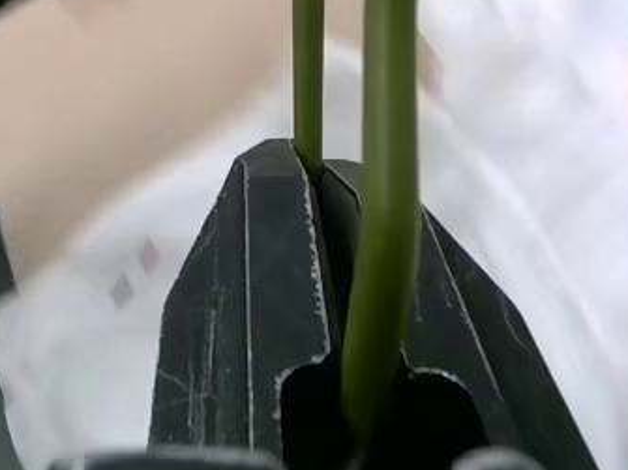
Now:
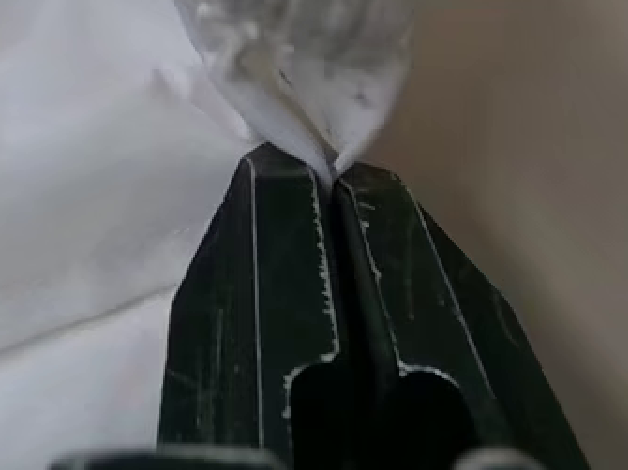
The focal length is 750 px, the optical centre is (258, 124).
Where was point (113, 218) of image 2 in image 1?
[621, 418]
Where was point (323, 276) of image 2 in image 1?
on the gripper
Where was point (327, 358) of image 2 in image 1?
on the gripper
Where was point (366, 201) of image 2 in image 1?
on the gripper
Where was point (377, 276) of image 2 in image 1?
on the gripper
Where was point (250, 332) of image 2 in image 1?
on the gripper
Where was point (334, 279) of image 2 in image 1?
on the gripper
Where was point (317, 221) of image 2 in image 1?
on the gripper
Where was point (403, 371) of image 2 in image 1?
on the gripper
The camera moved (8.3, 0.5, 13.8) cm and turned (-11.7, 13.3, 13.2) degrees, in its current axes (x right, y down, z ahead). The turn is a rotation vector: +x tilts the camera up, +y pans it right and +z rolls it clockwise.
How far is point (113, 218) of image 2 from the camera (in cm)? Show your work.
In image 1: (621, 418)
Lens distortion: small
Without the rotation = (621, 418) rotated by (11.7, -13.3, -13.2) degrees = (447, 177)
Shift in x = 447 - 113 = 334 px
Pixels from centre = 447 - 258 = 189 px
Depth = (focal length * move right - pixels from centre * move ahead) / shift = (750 * 8.3 - 189 * 13.8) / 334 = (6225 - 2608.2) / 334 = 3616.8 / 334 = 10.8 cm
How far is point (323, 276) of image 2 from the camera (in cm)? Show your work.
In image 1: it moves with the camera, so can't triangulate
Depth: about 6.6 cm
